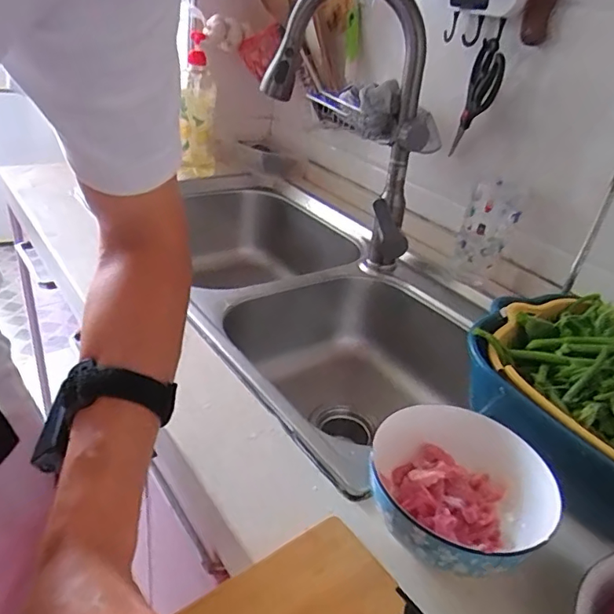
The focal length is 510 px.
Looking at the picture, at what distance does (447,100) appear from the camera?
2.694 feet

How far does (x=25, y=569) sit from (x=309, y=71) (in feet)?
3.05

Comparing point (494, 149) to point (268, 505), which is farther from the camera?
point (494, 149)

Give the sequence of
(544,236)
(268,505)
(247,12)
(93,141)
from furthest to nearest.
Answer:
(247,12) > (544,236) > (268,505) > (93,141)

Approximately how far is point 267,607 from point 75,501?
135mm

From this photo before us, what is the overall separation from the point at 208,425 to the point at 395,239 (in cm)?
41.0

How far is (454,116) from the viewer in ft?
2.68

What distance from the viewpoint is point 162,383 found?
36.8 centimetres

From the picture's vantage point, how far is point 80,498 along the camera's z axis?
30.8 cm

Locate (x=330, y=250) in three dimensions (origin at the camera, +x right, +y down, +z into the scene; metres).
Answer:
(0.046, -0.112, 1.010)

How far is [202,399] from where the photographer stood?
0.50m

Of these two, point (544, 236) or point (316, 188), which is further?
point (316, 188)

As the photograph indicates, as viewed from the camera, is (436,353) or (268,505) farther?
(436,353)

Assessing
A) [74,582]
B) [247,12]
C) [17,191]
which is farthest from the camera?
[247,12]

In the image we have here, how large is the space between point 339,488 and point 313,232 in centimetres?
68.2

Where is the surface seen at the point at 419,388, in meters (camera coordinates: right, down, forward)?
(0.175, 0.126, 0.795)

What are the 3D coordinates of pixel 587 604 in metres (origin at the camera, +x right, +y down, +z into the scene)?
(0.185, 0.196, 0.337)

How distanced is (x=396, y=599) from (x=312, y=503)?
100 mm

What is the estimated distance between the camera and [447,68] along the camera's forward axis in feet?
2.68

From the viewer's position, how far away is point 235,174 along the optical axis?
113.8cm

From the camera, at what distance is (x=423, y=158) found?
904 mm

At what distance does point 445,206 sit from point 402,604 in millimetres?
679

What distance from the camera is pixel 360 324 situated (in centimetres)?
81.1
